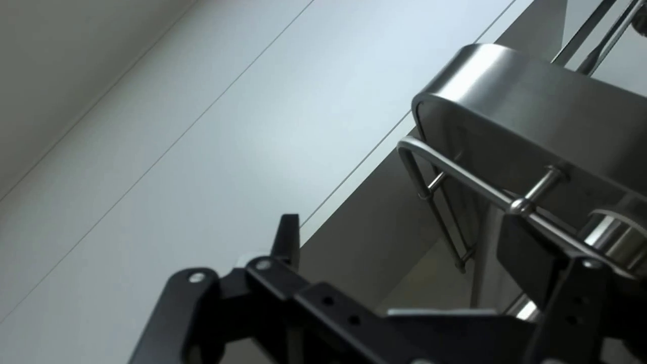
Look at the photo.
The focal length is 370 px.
Determine whether the silver container near (x=613, y=234) is positioned at a distance of less than 3 in from the camera. (Y/N) N
For this image, is point (x=502, y=182) less than 7 in away from the camera? (Y/N) N
Which is further off, point (x=422, y=99) or point (x=204, y=153)? point (x=204, y=153)
How far from the silver container near (x=613, y=234) is point (x=461, y=188) in inches? 8
Which is the closer of the two, point (x=41, y=173) or point (x=191, y=306)? point (x=191, y=306)
Give me the range from the camera to point (x=585, y=167). Give it in inches. 7
What's the distance from my viewpoint to point (x=461, y=188) in inches? 16
